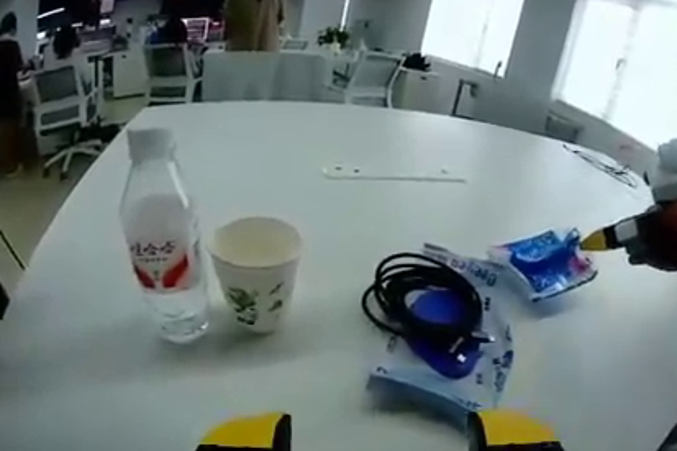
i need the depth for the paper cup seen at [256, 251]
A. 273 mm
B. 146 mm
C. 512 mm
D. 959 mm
A
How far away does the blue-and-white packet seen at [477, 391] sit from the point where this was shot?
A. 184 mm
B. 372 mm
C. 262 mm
C
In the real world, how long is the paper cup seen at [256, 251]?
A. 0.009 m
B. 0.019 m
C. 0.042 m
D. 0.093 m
D
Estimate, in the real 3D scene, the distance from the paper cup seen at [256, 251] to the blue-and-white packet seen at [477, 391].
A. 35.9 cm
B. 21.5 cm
B
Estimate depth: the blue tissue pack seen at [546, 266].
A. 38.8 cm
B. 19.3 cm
A
